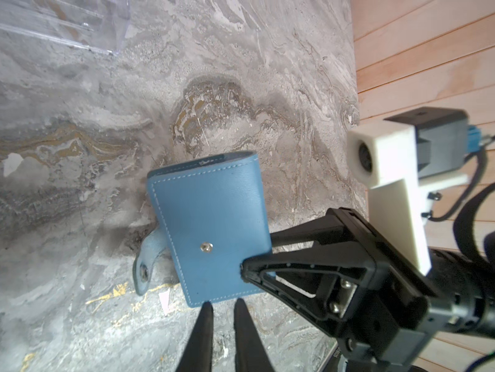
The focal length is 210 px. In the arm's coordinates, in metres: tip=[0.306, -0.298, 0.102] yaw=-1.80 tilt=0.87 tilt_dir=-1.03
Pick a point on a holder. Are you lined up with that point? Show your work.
Holder: at (211, 232)
Going straight down, the gripper lands at: (153, 275)
Offset right in the picture: about 0.023 m
Offset up in the picture: about 0.030 m
Picture right, in the arm's axes = (cos(yaw), sin(yaw)) = (cos(-1.80), sin(-1.80)) = (-0.227, -0.974)
Picture up, in the arm's axes = (-sin(yaw), cos(yaw)) = (0.974, -0.227)
Move = offset right * picture right + offset up * picture up = 0.023 * (-0.227, -0.974) + 0.030 * (0.974, -0.227) = (0.024, -0.029) m
Goal = tip + move = (0.306, -0.298) + (0.024, -0.029) = (0.330, -0.327) m
Length of the move = sqrt(0.024^2 + (-0.029)^2) = 0.038 m
Lined up (within 0.02 m)? 0.038 >= 0.02, so no
